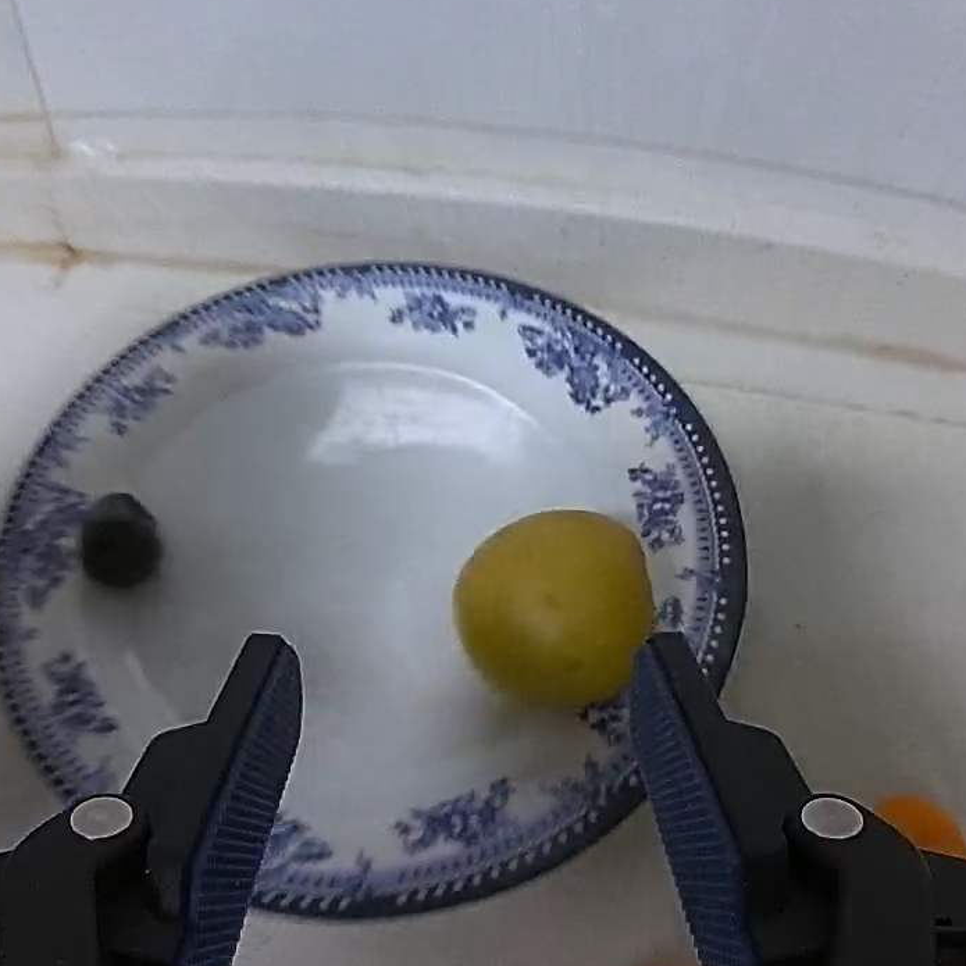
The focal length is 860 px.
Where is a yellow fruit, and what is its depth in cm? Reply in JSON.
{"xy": [553, 609], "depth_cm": 18.5}
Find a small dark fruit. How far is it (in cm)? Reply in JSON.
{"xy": [120, 539], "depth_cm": 22.5}
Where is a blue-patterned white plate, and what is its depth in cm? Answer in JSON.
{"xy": [370, 442], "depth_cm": 26.9}
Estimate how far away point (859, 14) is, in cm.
21.8
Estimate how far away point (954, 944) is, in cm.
5.7
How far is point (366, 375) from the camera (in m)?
0.29
